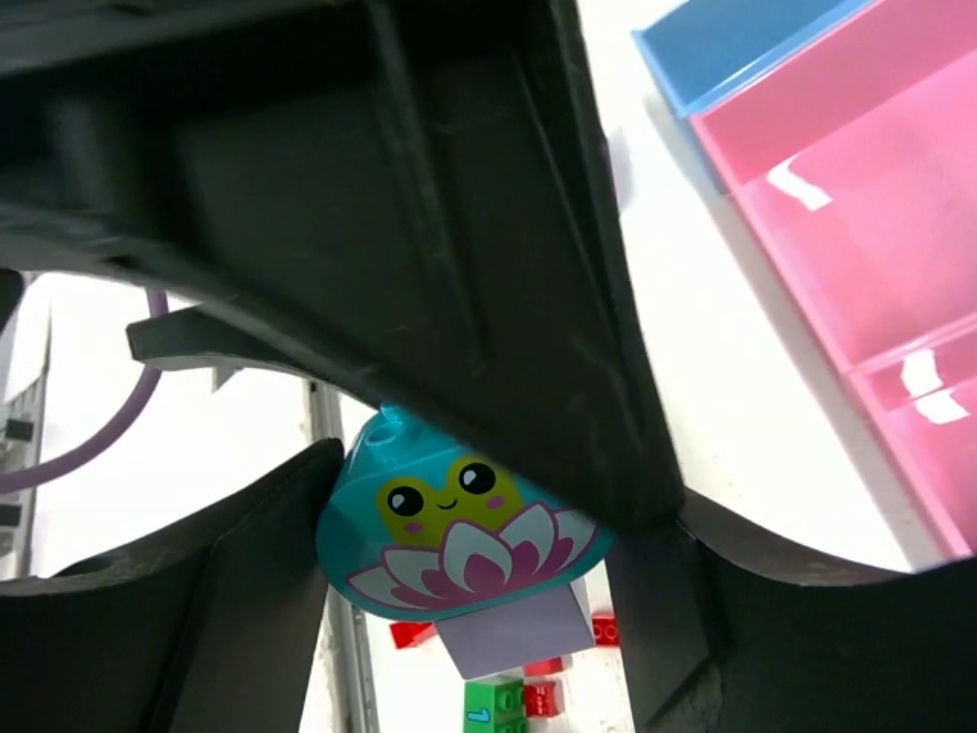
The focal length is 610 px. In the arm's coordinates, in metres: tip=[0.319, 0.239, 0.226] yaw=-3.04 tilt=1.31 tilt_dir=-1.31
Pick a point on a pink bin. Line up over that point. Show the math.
Pink bin: at (843, 156)
Where the gripper would land: (470, 448)
Gap right in the image ~ 0.113 m
Gap up in the image ~ 0.186 m
Image right, in the arm's axes = (cos(yaw), sin(yaw)) = (cos(-3.04), sin(-3.04)) = (-0.995, -0.101)
Image up, in the arm's axes = (-sin(yaw), cos(yaw)) = (0.101, -0.995)
Move = gap right * image right + gap up * image up = 0.113 * (-0.995, -0.101) + 0.186 * (0.101, -0.995) = (-0.094, -0.196) m
Target = tip + move = (0.319, 0.239) + (-0.094, -0.196) = (0.225, 0.043) m
Distance to move = sqrt((-0.094)**2 + (-0.196)**2) = 0.217 m
Already lined up (within 0.02 m)? 0.217 >= 0.02, so no
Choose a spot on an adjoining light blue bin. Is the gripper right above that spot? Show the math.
Adjoining light blue bin: at (710, 46)
Where the gripper would land: (470, 448)
Gap right in the image ~ 0.063 m
Gap up in the image ~ 0.266 m
Image right, in the arm's axes = (cos(yaw), sin(yaw)) = (cos(-3.04), sin(-3.04)) = (-0.995, -0.101)
Image up, in the arm's axes = (-sin(yaw), cos(yaw)) = (0.101, -0.995)
Move = gap right * image right + gap up * image up = 0.063 * (-0.995, -0.101) + 0.266 * (0.101, -0.995) = (-0.036, -0.271) m
Target = tip + move = (0.319, 0.239) + (-0.036, -0.271) = (0.283, -0.032) m
Distance to move = sqrt((-0.036)**2 + (-0.271)**2) = 0.273 m
Lined up (within 0.02 m)? 0.273 >= 0.02, so no
